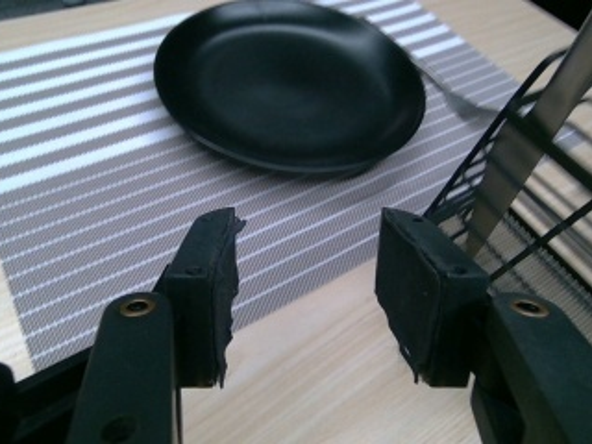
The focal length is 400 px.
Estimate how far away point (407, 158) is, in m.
0.31
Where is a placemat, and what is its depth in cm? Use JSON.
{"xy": [97, 180], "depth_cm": 26.8}
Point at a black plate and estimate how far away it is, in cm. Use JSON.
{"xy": [291, 87], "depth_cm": 32.9}
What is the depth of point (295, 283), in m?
0.24
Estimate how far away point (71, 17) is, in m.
0.37
